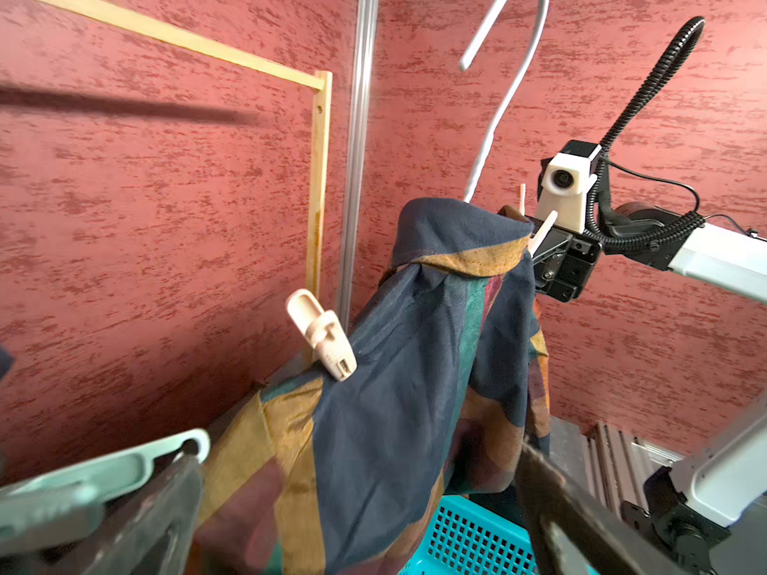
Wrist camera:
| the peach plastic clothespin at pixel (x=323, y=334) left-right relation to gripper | left |
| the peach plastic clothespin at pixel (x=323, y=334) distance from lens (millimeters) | 156 |
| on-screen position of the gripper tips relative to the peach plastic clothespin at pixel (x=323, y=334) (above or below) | below |
